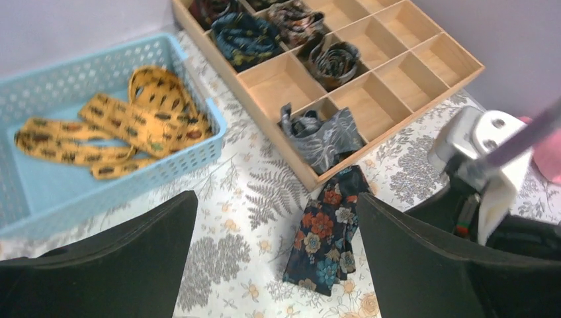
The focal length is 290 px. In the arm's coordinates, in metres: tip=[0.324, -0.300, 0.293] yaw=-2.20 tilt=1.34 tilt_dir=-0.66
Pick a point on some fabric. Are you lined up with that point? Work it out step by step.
Fabric: at (320, 265)
Spot straight below the gripper: (251, 264)
Offset right in the picture ≈ 0.084 m
Offset up in the picture ≈ -0.007 m
Picture right, in the arm's axes = (cos(yaw), sin(yaw)) = (cos(-2.20), sin(-2.20)) = (-0.589, -0.808)
Picture up, in the arm's axes = (-sin(yaw), cos(yaw)) = (0.808, -0.589)
Move = offset right · picture right + offset up · picture up = 0.084 · (-0.589, -0.808) + (-0.007) · (0.808, -0.589) = (-0.055, -0.064) m
Goal = tip + move = (0.324, -0.300) + (-0.055, -0.064) = (0.269, -0.364) m
Distance to move = √((-0.055)² + (-0.064)²) = 0.084 m
Lined up (within 0.02 m)? 0.084 ≥ 0.02, so no
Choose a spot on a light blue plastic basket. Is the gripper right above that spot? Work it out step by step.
Light blue plastic basket: at (53, 195)
Spot straight below the gripper: (251, 264)
Offset right in the picture ≈ -0.284 m
Offset up in the picture ≈ 0.083 m
Picture right, in the arm's axes = (cos(yaw), sin(yaw)) = (cos(-2.20), sin(-2.20)) = (-0.589, -0.808)
Picture up, in the arm's axes = (-sin(yaw), cos(yaw)) = (0.808, -0.589)
Move = offset right · picture right + offset up · picture up = -0.284 · (-0.589, -0.808) + 0.083 · (0.808, -0.589) = (0.234, 0.181) m
Goal = tip + move = (0.324, -0.300) + (0.234, 0.181) = (0.558, -0.119) m
Distance to move = √(0.234² + 0.181²) = 0.296 m
Lined up (within 0.02 m)? 0.296 ≥ 0.02, so no
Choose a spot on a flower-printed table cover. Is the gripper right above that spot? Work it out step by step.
Flower-printed table cover: at (254, 197)
Spot straight below the gripper: (251, 264)
Offset right in the picture ≈ 0.000 m
Offset up in the picture ≈ 0.097 m
Picture right, in the arm's axes = (cos(yaw), sin(yaw)) = (cos(-2.20), sin(-2.20)) = (-0.589, -0.808)
Picture up, in the arm's axes = (-sin(yaw), cos(yaw)) = (0.808, -0.589)
Move = offset right · picture right + offset up · picture up = 0.000 · (-0.589, -0.808) + 0.097 · (0.808, -0.589) = (0.078, -0.057) m
Goal = tip + move = (0.324, -0.300) + (0.078, -0.057) = (0.402, -0.357) m
Distance to move = √(0.078² + (-0.057)²) = 0.097 m
Lined up (within 0.02 m)? 0.097 ≥ 0.02, so no
